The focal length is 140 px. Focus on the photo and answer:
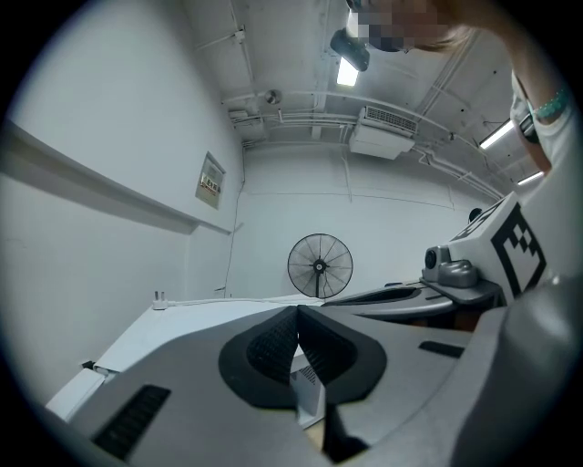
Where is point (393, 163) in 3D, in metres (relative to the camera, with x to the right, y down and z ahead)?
(1.879, -1.372, 2.056)

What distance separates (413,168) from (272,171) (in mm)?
2721

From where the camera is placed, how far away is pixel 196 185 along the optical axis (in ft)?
3.710

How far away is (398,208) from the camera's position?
1.951m

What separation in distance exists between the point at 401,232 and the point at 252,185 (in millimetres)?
2514

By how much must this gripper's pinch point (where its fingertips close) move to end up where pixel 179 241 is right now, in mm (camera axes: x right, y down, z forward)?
(-1099, -12, 989)

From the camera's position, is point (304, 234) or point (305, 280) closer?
point (305, 280)

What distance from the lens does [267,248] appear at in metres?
1.891

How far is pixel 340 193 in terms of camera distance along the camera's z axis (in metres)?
2.016

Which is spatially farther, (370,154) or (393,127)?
(370,154)

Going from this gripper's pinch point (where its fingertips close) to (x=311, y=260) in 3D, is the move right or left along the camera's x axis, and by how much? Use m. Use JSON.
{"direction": "right", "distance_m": 0.214}

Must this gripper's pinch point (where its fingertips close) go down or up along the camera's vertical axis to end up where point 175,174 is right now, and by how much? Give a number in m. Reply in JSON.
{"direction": "up", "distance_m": 0.558}

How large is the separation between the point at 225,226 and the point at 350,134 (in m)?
2.432

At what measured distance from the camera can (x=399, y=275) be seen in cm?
179.1

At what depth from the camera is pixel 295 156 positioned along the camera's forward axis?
212.4 cm

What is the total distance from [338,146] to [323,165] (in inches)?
19.92

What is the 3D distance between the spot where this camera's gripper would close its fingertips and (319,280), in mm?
1603

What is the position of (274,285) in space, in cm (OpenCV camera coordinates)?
(-25.7, 65.5, 180.0)

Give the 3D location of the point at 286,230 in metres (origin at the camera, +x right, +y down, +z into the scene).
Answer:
(-0.101, -0.093, 1.941)

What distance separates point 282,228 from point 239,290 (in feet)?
3.531

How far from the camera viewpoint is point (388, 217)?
76.18 inches

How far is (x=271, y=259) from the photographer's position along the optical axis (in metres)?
1.863

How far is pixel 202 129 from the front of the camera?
1.040 m

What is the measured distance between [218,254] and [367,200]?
2305 mm
